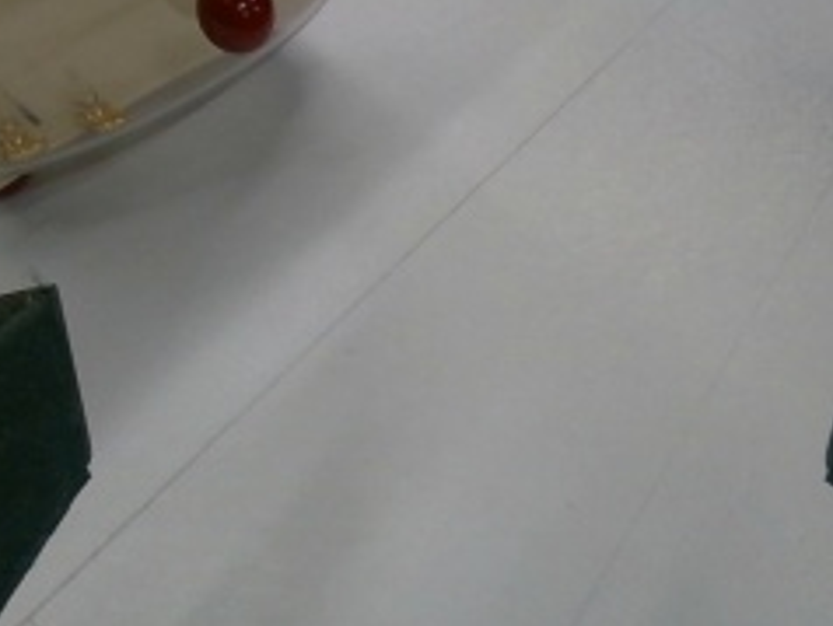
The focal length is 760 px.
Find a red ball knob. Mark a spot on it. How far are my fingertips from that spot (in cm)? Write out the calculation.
Where the fingertips would meet: pixel (439, 355), depth ≈ 10.8 cm
Red ball knob: pixel (232, 5), depth ≈ 16.3 cm
Ahead = object depth - fingertip depth = 16.3 - 10.8 = 5.5 cm
Right of the fingertips ≈ -4.2 cm
Down from the fingertips ≈ -7.8 cm
Distance = √(ahead² + right² + down²) = √(5.5² + (-4.2)² + (-7.8)²) = 10.4 cm
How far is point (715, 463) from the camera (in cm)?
20.6
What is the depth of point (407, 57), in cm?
25.3
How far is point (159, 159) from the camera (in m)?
0.211
